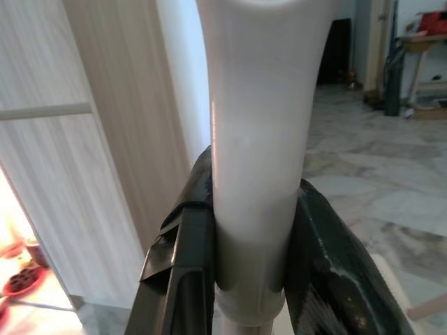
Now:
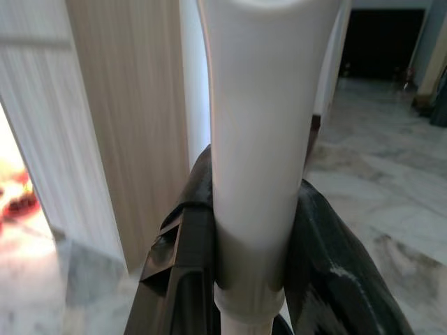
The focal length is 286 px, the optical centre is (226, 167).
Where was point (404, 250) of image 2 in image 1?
[409, 233]
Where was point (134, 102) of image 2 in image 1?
[146, 149]
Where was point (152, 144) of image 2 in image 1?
[166, 186]
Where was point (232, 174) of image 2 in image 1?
moved
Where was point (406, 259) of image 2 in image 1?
[414, 240]
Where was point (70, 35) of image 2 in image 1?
[90, 99]
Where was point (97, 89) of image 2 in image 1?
[116, 144]
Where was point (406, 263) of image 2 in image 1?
[416, 243]
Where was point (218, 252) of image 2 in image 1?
on the gripper
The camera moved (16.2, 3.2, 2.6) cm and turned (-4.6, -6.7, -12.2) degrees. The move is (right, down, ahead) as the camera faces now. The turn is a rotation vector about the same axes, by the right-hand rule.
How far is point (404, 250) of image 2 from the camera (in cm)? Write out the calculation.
In image 1: (409, 233)
Lens distortion: small
With the camera's turn undone = (409, 233) rotated by (4.6, 6.7, 12.2) degrees = (438, 257)
Parallax in x = 438 - 404 = 34 px
Pixels from centre = 438 - 226 = 212 px
Depth = (focal length * move right - pixels from centre * move ahead) / parallax = (286 * 16.2 - 212 * 2.6) / 34 = (4633.2 - 551.2) / 34 = 4082 / 34 = 120.1 cm
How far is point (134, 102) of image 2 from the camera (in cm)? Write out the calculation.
In image 1: (146, 149)
Lens distortion: small
With the camera's turn undone = (146, 149) rotated by (4.6, 6.7, 12.2) degrees = (188, 114)
Parallax in x = 188 - 134 = 54 px
Pixels from centre = 188 - 226 = -38 px
Depth = (focal length * move right - pixels from centre * move ahead) / parallax = (286 * 16.2 - (-38) * 2.6) / 54 = (4633.2 - (-98.8)) / 54 = 4732 / 54 = 87.6 cm
